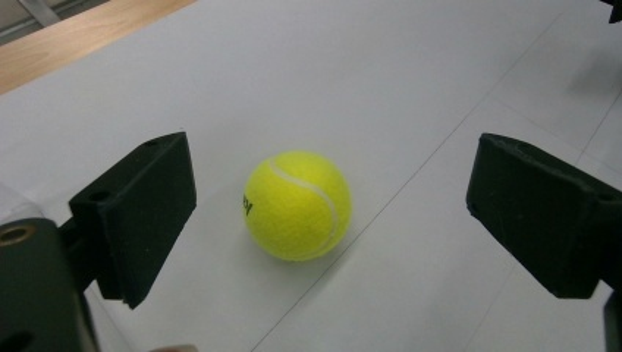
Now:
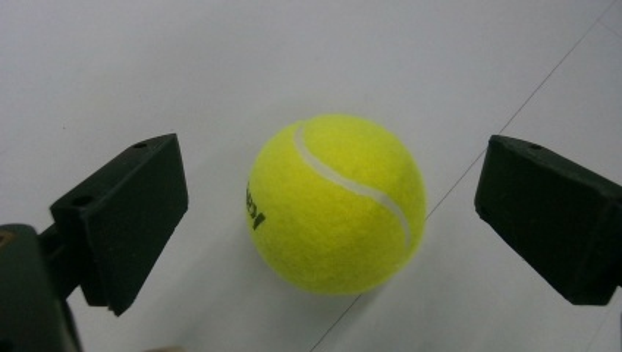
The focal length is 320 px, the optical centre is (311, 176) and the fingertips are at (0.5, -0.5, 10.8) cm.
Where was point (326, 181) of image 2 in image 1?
[284, 180]
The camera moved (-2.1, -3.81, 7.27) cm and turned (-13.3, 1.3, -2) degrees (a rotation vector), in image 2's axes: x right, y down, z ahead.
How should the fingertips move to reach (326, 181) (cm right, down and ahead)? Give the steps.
Match in image 1: (284, 180)
Lens distortion: small
Corrected for the turn = (284, 180) rotated by (13.3, -1.3, 2) degrees = (277, 103)
Shift in y = 103 - 181 = -78 px
Pixels from centre = 103 - 176 = -73 px
Depth = (focal length * move down - pixels from centre * move ahead) / shift = (320 * (-3.81) - (-73) * 7.27) / (-78) = (-1219.2 - (-530.71)) / (-78) = -688.49 / (-78) = 8.8 cm
Right of the camera = (x - centre x) * depth / focal length = (326 - 311) * 8.8 / 320 = 0.4 cm
Down from the camera = (y - centre y) * depth / focal length = (181 - 176) * 8.8 / 320 = 0.1 cm
Offset = (right, down, depth) - fingertips = (0.4, 0.1, 8.8) - (0.5, -0.5, 10.8) = (-0.1, 0.6, -2.0) cm
Is that point where the fingertips would close? yes
